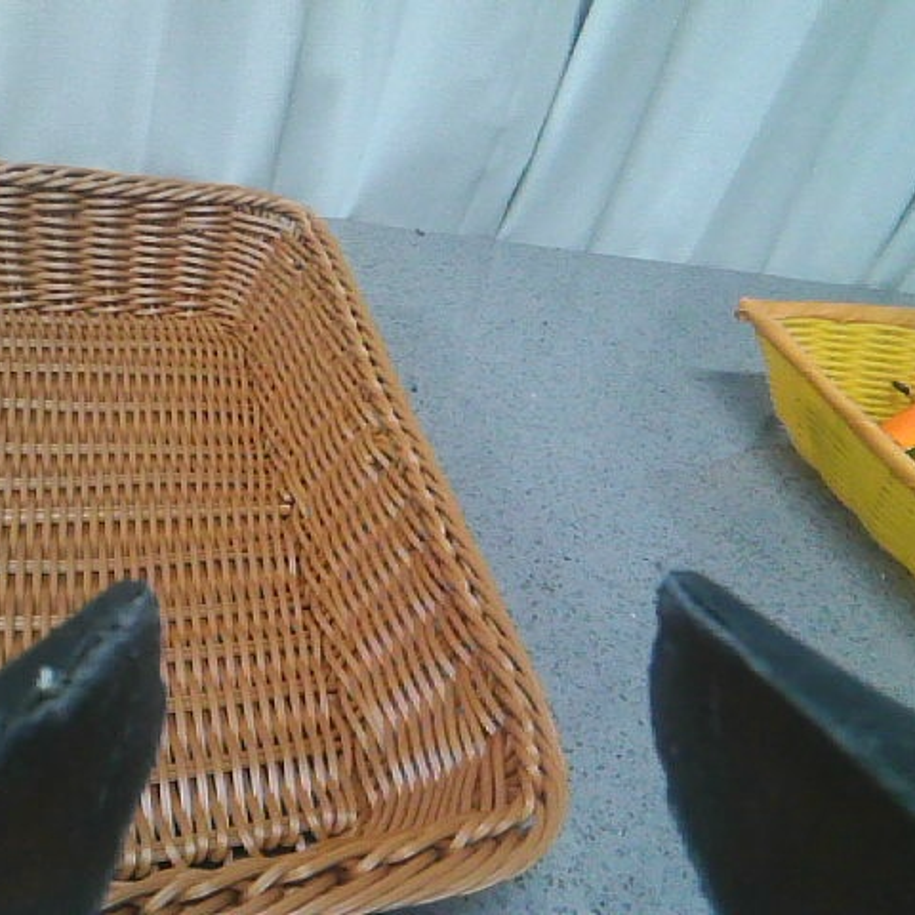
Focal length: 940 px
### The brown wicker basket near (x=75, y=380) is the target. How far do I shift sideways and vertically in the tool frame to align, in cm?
Left: 13.4 cm, down: 5.1 cm

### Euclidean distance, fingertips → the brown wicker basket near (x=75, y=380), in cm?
Approx. 31.4 cm

